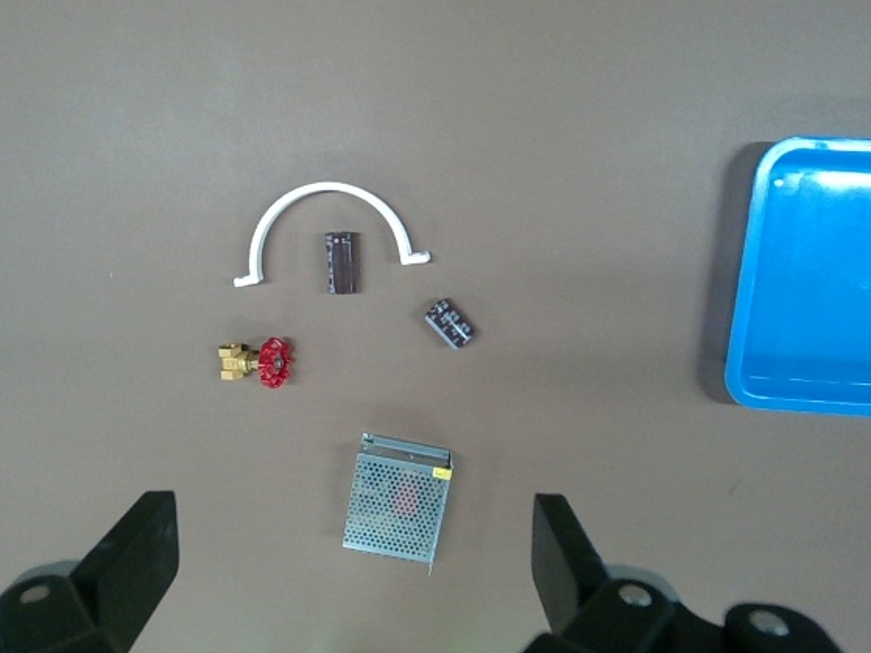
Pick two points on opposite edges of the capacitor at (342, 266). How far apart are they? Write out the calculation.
Physical size ≈ 6.1 cm
Endpoints: (340, 233), (345, 293)
Apparent size = √((345 - 340)² + (293 - 233)²) = 60 px
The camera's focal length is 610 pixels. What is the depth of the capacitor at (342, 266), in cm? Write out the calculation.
Distance = focal length · physical size / apparent size = 610 · 6.1 / 60 = 62.0 cm
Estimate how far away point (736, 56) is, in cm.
57.2
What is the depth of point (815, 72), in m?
0.570
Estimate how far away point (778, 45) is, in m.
0.568
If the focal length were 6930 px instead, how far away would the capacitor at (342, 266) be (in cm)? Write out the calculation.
Distance = focal length · physical size / apparent size = 6930 · 6.1 / 60 = 704.5 cm
